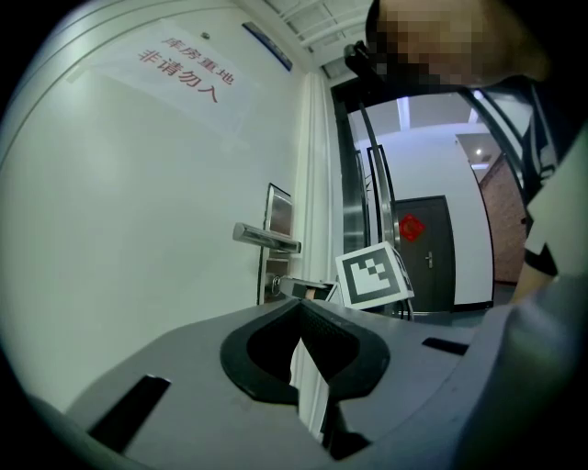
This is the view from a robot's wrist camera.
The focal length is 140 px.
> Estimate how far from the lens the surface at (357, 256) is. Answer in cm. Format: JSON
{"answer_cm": 14.7}
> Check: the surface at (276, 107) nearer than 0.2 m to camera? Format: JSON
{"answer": false}
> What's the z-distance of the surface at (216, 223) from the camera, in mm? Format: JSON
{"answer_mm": 188}
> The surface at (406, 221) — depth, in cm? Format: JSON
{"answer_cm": 336.4}
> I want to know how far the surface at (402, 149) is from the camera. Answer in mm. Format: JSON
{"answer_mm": 2971}
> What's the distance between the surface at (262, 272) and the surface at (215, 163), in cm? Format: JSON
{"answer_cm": 20.0}
